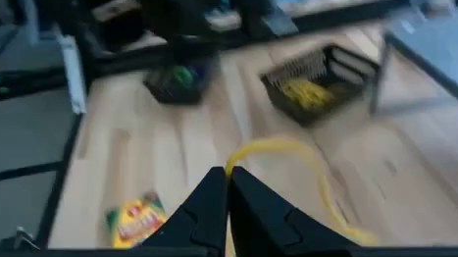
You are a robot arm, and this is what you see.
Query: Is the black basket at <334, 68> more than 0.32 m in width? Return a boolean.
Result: false
